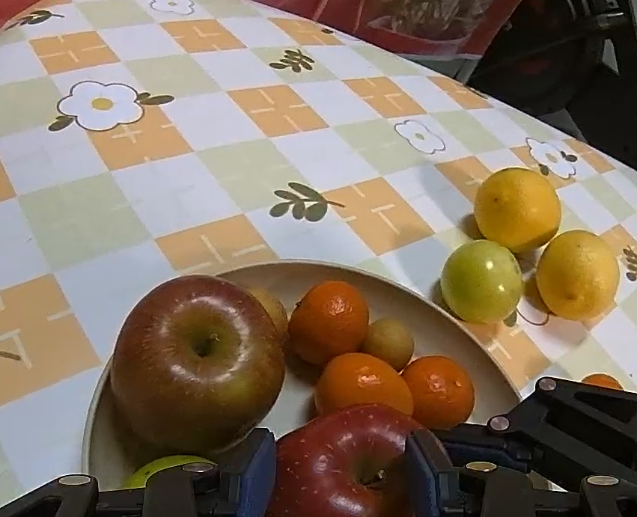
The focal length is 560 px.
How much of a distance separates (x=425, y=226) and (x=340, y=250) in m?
0.070

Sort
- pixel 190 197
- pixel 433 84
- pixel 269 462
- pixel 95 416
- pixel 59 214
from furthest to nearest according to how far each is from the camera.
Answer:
pixel 433 84 → pixel 190 197 → pixel 59 214 → pixel 95 416 → pixel 269 462

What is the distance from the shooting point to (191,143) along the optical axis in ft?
1.083

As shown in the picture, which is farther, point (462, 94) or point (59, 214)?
point (462, 94)

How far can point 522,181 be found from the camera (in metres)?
0.332

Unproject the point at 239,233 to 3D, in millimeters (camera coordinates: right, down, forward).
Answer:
(-42, -14, 295)

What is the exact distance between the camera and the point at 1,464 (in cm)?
17.9

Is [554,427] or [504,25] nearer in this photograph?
[554,427]

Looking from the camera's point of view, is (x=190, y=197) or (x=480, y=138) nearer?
(x=190, y=197)

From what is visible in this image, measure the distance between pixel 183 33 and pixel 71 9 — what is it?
0.100 meters

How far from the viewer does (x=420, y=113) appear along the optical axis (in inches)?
17.72

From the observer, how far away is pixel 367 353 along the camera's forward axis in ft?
0.798

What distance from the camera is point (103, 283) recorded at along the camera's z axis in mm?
247

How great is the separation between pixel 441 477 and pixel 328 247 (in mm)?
210

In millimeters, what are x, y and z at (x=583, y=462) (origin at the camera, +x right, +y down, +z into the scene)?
(89, 67, 164)

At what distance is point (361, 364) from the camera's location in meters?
0.217

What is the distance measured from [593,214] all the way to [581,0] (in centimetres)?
103.5

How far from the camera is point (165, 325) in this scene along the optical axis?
0.177 metres

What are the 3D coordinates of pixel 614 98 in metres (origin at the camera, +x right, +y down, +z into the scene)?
(0.733, -0.419, 1.229)

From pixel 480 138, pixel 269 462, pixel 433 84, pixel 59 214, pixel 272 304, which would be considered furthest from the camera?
pixel 433 84

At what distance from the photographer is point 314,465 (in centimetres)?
15.1

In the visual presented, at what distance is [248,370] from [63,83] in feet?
0.853

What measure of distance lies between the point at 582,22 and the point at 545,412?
51.55 inches
